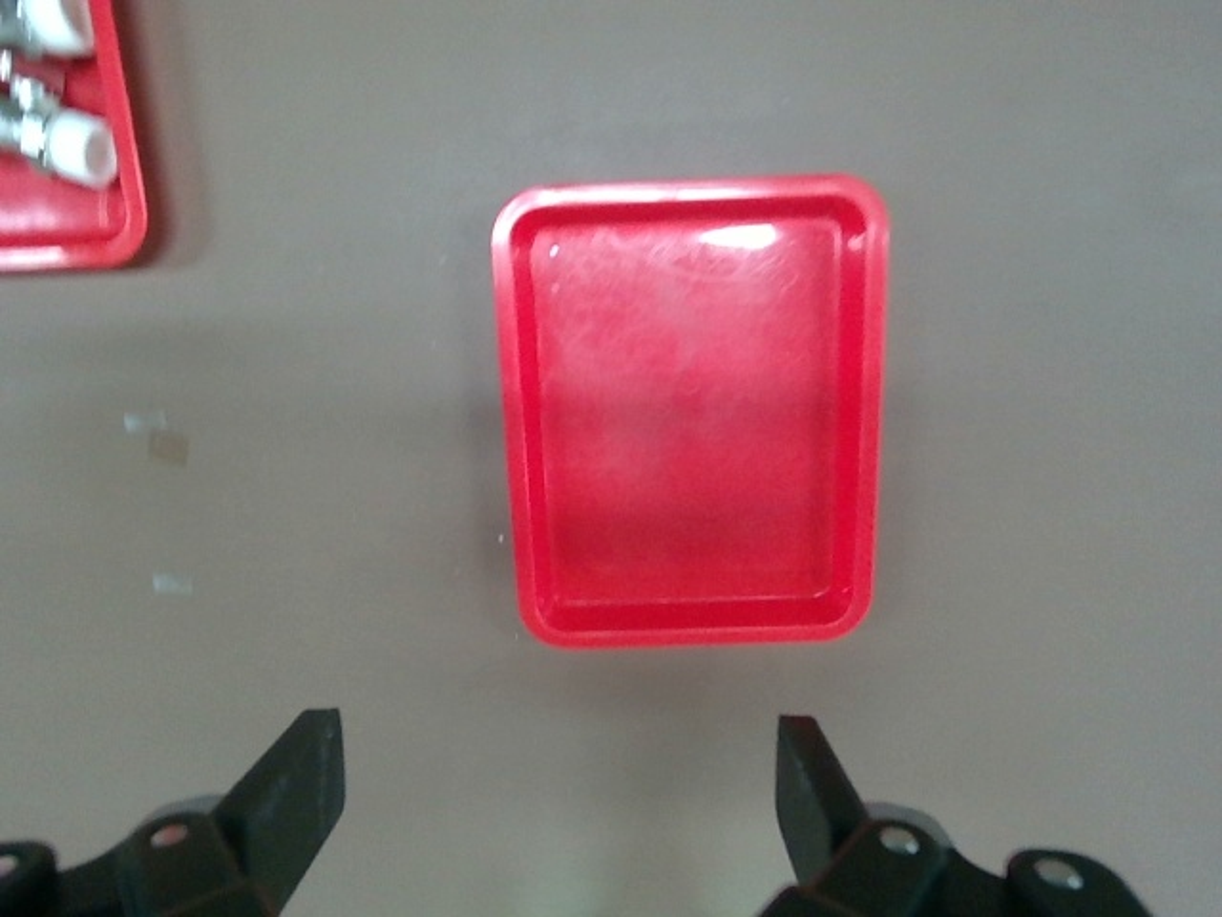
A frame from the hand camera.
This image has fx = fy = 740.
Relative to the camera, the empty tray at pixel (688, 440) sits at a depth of 55.0 centimeters.
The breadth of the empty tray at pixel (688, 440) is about 26.3 centimeters.
